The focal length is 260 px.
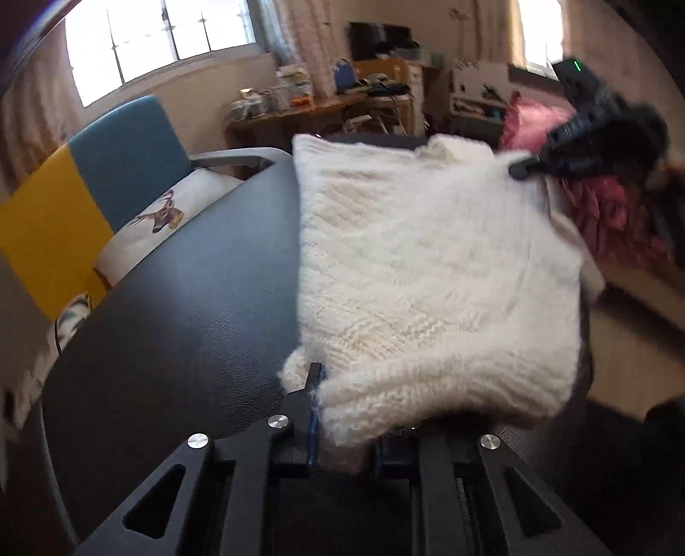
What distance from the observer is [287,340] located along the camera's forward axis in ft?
0.648

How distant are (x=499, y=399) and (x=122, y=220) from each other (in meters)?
0.975

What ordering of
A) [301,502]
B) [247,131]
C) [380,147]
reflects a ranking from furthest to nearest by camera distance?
[247,131] → [380,147] → [301,502]

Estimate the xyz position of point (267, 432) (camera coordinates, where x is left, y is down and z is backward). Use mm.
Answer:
(22, 39, -68)

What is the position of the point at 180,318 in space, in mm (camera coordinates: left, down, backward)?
(167, 19, -237)

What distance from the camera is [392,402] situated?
0.251ft

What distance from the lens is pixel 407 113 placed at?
149.5 centimetres

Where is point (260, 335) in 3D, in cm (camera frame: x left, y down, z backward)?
(6.5, 2.8, -20.5)

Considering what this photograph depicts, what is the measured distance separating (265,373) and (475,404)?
0.148 meters

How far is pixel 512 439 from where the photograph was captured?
125 mm

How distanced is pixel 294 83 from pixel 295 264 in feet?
4.170

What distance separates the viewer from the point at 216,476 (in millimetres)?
56

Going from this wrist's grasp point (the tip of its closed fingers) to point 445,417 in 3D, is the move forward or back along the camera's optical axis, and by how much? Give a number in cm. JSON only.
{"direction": "back", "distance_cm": 5.5}

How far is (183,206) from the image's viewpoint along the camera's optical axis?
629 millimetres

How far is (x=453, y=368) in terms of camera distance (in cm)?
7.9

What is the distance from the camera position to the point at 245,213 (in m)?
0.357

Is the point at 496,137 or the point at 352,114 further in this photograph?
the point at 496,137

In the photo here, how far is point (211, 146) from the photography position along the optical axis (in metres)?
1.027

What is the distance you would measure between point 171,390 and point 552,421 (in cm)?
30.1

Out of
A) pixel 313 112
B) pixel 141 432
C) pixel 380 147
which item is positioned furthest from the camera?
pixel 313 112

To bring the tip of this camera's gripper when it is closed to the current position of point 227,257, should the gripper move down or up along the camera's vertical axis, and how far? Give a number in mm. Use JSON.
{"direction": "up", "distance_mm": 85}

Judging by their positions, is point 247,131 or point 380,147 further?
point 247,131

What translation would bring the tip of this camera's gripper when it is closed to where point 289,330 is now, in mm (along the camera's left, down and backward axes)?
(41, -11, -73)

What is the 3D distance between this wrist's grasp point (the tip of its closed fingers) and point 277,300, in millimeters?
116

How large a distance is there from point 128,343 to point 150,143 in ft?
2.645

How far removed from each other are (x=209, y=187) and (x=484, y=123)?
2.341 metres

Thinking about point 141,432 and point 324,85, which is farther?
point 324,85
